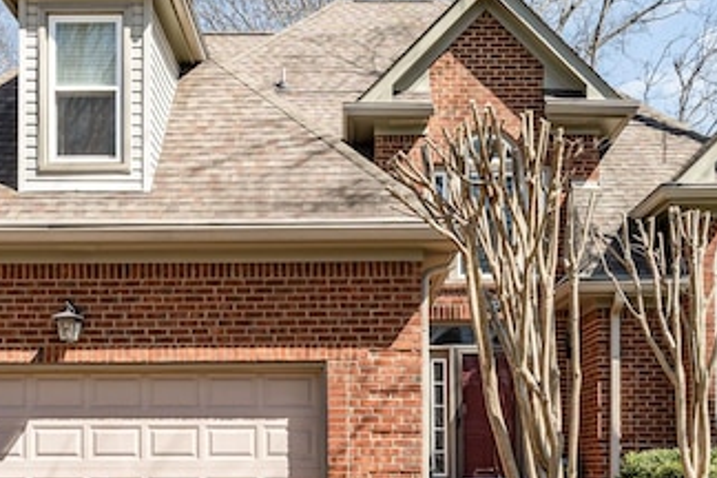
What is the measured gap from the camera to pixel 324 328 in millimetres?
12810

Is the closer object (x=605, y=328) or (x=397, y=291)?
(x=397, y=291)

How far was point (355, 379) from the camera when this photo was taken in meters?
12.7

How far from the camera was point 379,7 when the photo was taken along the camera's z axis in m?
22.2

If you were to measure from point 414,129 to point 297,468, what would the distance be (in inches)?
244

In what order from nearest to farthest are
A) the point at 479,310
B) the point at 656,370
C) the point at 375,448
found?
the point at 479,310 → the point at 375,448 → the point at 656,370

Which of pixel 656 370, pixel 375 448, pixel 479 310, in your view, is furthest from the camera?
pixel 656 370

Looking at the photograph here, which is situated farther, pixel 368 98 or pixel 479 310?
pixel 368 98

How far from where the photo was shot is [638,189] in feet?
60.3

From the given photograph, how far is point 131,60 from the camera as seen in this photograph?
13.3 m

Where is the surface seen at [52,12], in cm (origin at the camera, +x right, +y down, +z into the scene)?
(-313, -232, 1335)

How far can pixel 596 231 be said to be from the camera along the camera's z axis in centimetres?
1742

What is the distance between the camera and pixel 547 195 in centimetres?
1042

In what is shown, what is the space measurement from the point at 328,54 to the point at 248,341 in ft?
30.1

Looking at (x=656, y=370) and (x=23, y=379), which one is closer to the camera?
(x=23, y=379)

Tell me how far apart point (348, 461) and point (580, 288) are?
477 centimetres

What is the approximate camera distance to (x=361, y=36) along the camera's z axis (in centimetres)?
2139

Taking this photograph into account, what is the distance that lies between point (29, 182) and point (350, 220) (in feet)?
11.0

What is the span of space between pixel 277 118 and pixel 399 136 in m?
3.55

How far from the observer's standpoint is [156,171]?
13.6 metres

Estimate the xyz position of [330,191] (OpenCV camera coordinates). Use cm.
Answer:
(-28, -47, 1312)

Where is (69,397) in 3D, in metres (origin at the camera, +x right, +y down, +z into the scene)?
(-2.84, 1.56, 12.89)

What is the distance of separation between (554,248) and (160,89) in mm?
5502
